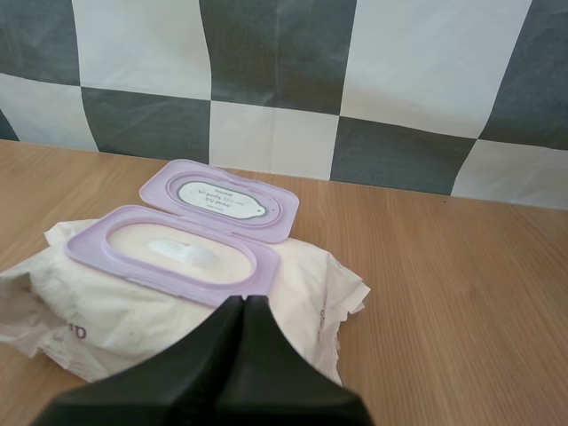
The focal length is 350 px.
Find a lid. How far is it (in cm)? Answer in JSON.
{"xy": [257, 210], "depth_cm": 23.9}
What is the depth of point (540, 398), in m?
0.23
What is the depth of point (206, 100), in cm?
41.1
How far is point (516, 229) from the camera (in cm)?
38.5
